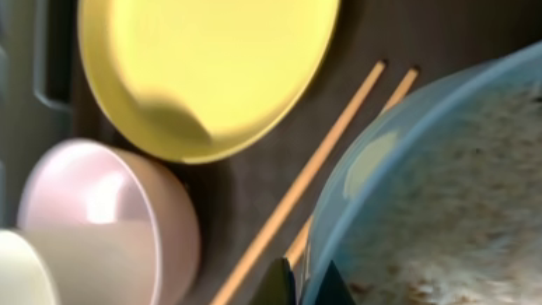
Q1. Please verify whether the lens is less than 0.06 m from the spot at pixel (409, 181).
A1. no

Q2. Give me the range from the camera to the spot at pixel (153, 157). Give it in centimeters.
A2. It's roughly 29.3 cm from the lens.

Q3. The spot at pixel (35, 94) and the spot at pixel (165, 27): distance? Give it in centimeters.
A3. The distance is about 10.1 cm.

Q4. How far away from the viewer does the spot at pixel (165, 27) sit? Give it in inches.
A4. It's about 11.2 in away.

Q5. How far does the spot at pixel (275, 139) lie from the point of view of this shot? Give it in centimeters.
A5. Close to 24.9 cm.

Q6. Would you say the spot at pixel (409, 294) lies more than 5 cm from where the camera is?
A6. yes

